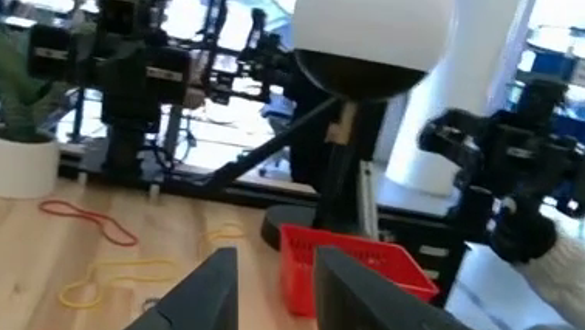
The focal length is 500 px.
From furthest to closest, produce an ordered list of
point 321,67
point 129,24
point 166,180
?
point 166,180 > point 321,67 > point 129,24

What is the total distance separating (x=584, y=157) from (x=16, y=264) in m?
0.649

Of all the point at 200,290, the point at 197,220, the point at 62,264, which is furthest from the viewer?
the point at 197,220

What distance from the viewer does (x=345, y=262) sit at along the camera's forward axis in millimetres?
98

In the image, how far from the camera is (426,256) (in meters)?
0.883

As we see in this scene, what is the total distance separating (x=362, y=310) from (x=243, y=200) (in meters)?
0.728

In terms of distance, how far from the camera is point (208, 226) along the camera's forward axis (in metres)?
0.679

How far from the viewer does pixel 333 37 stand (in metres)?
0.612

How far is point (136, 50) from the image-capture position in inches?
22.16

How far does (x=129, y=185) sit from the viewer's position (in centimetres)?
73.9

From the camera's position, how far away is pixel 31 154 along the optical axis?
596mm

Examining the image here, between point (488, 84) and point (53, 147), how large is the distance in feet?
12.766

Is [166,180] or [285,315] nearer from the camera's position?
[285,315]

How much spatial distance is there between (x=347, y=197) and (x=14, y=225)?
481mm

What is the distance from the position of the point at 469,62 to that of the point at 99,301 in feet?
13.130

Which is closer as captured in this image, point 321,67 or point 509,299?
point 321,67

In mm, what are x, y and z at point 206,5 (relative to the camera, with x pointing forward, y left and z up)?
(3664, 636, 1168)

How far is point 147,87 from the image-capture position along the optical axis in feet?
1.915

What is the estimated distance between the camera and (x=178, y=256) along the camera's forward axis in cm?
56.6

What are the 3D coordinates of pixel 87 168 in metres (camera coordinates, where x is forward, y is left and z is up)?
(0.710, 0.303, -0.004)

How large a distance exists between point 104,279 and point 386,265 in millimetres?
307

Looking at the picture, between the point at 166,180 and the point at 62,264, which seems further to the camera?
the point at 166,180

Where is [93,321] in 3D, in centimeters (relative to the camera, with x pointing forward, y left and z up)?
(40.6, 16.9, -13.3)
